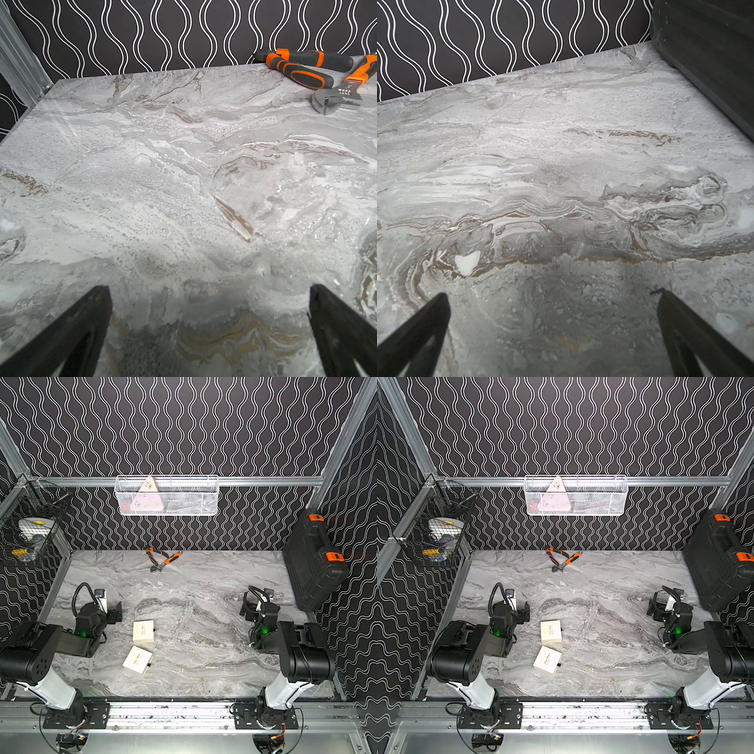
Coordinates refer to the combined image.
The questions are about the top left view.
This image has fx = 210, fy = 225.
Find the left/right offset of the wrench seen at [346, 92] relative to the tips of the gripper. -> Approximately 18.5cm right.
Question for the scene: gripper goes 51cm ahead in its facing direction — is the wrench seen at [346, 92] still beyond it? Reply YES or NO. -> NO
